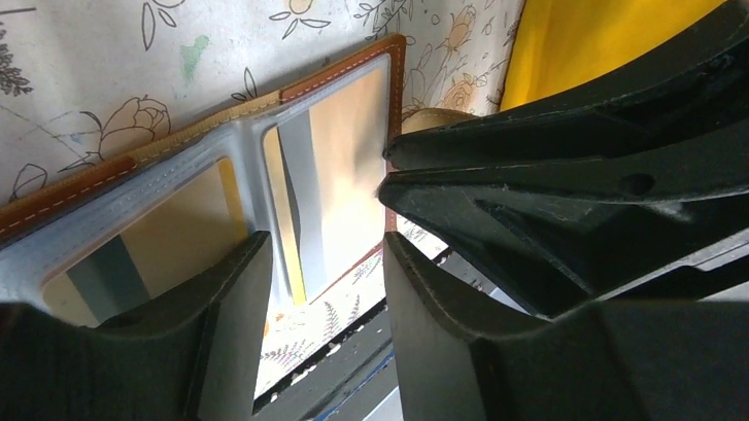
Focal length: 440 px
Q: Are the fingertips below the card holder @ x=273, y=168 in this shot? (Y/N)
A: Y
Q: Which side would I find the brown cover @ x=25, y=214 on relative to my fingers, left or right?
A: left
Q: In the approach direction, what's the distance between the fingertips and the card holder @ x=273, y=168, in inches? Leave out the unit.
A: 0.4
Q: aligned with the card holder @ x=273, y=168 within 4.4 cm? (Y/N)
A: Y
